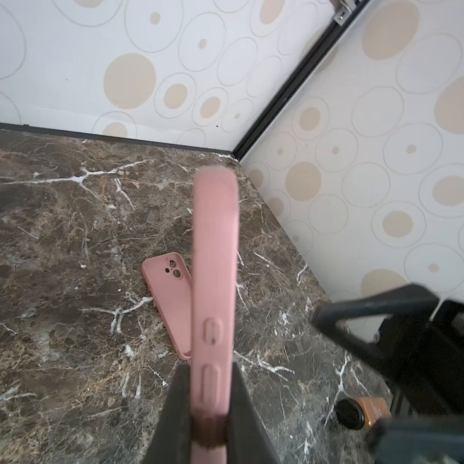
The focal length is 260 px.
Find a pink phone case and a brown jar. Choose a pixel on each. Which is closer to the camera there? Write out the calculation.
Pink phone case: at (215, 181), depth ≈ 6.0 cm
Brown jar: at (357, 413), depth ≈ 43.6 cm
Comparison: 6.0 < 43.6
Answer: pink phone case
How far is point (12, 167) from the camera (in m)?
0.374
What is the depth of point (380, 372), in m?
0.186
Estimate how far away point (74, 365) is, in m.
0.287
